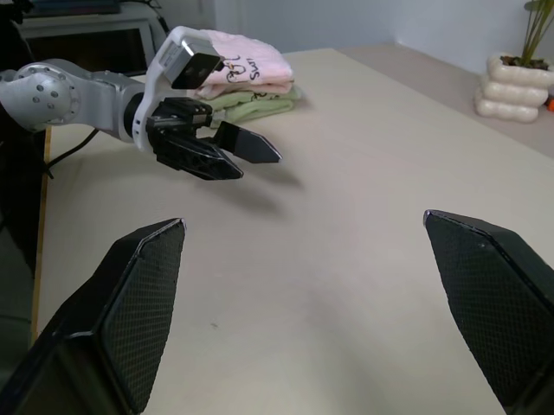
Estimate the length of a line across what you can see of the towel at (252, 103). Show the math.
Real size ≈ 3.9 cm
Edges: (250, 92), (256, 118)
Apparent size = √((256 - 250)² + (118 - 92)²) = 27 px
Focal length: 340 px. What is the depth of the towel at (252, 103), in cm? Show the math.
Distance from the camera = focal length · real size / apparent size = 340 · 3.9 / 27 = 49.1 cm
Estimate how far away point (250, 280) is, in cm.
28.2
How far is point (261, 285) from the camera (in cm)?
27.7
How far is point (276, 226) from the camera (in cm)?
32.9
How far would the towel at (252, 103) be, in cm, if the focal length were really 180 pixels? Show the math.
Distance from the camera = focal length · real size / apparent size = 180 · 3.9 / 27 = 26.0 cm
